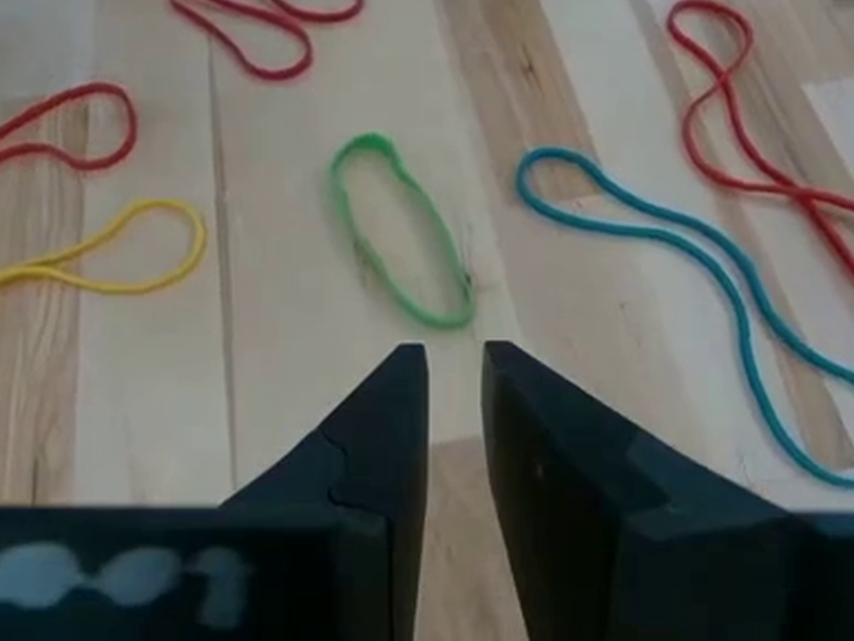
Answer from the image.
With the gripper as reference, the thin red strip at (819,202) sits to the right.
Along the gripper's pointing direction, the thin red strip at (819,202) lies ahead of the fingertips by 5.6 inches.
